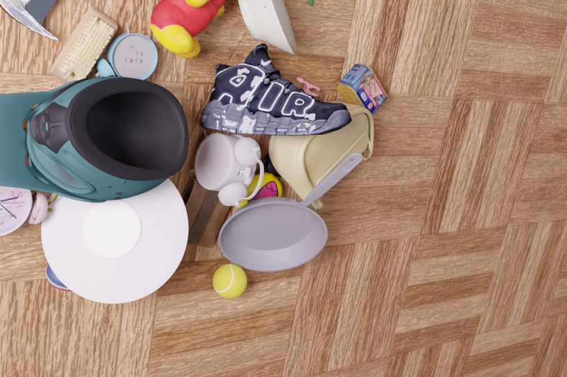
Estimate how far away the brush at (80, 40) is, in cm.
91.1
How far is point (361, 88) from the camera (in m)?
1.172
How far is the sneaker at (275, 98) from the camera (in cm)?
101.4
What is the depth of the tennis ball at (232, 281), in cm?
117.6
